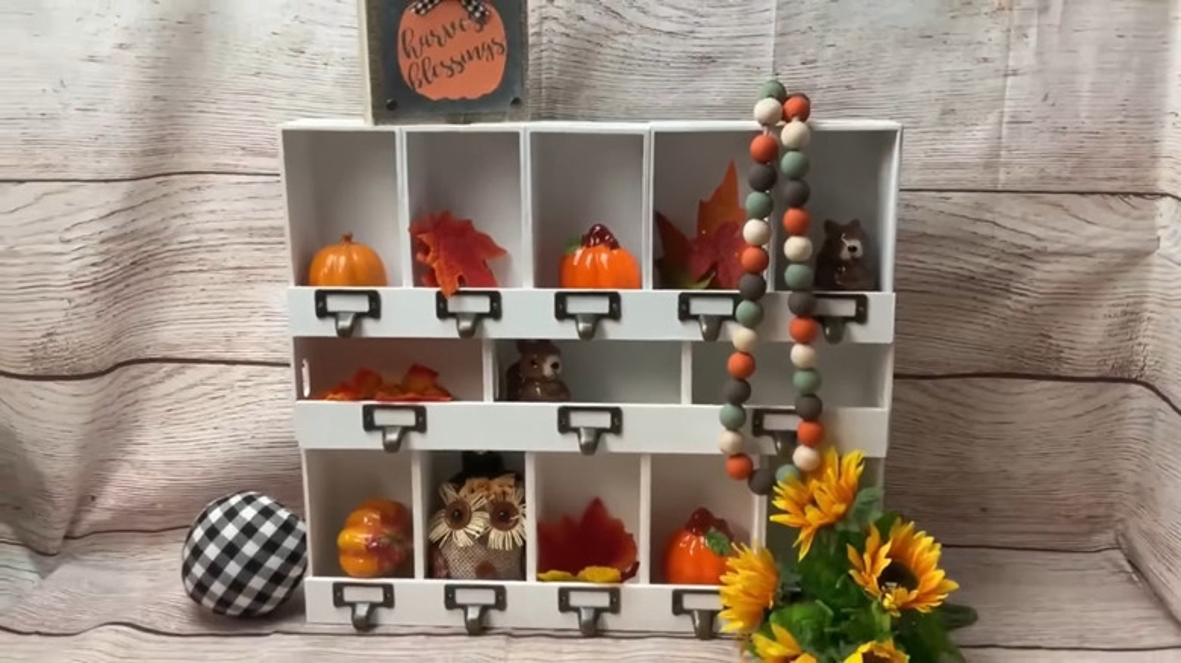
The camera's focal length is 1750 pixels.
the wooden bead garland z-depth	1.2 meters
the ceramic pumpkin seen at [376, 539] z-depth	1.2 meters
the black and white gingham pumpkin seen at [244, 556] z-depth	1.2 meters
pixel [473, 217] z-depth	1.2 meters
the owl figurine seen at [479, 530] z-depth	1.2 meters
the brown bear figurine seen at [845, 259] z-depth	1.2 meters
